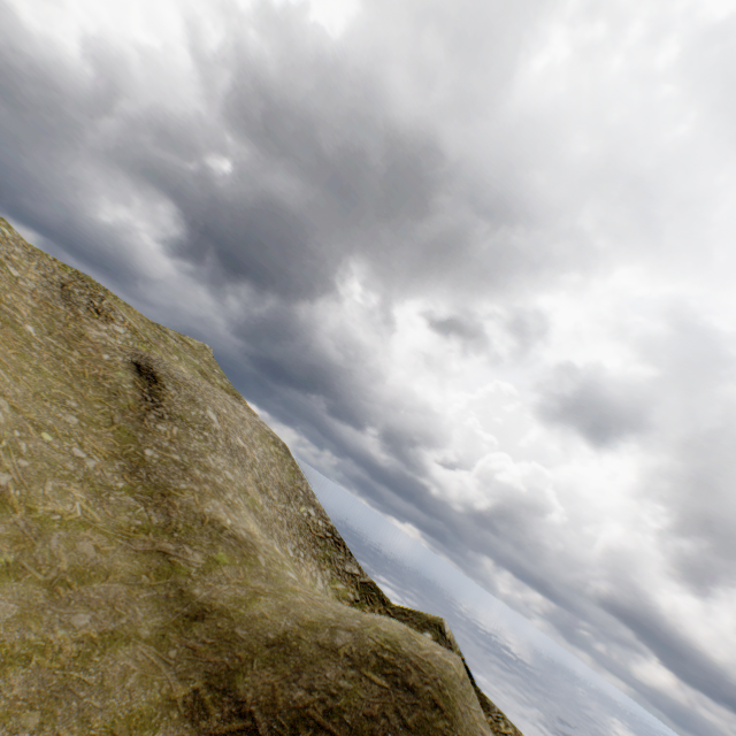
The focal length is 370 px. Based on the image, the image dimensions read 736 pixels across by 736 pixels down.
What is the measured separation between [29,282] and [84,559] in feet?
92.8

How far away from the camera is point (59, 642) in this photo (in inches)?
462

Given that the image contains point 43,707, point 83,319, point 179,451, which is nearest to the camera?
point 43,707

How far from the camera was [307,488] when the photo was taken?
4878cm

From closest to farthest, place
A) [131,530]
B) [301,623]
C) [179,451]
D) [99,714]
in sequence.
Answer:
1. [99,714]
2. [301,623]
3. [131,530]
4. [179,451]

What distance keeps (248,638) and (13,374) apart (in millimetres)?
18763

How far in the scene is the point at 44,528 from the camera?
14.8m

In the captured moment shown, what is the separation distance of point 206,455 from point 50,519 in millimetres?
14777

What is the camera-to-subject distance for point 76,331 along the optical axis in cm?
3153

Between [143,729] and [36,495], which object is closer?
[143,729]

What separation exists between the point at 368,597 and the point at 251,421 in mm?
26808

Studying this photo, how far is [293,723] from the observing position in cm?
1277

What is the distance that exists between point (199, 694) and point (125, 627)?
3715 mm

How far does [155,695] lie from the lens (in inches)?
472

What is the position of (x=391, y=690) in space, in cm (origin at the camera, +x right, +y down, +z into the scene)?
(95, 1300, 1483)

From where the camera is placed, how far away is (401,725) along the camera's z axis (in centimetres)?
1367

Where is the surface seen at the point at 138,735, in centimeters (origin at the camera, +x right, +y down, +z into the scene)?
(-677, 1084, 1086)

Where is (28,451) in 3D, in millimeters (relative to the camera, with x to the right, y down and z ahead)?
(-15756, 3866, 17062)

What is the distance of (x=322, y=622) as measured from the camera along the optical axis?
17.5 m

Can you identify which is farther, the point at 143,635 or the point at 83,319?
the point at 83,319

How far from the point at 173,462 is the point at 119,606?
12.2 meters

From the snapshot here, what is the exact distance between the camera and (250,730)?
40.0ft

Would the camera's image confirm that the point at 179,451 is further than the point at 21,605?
Yes
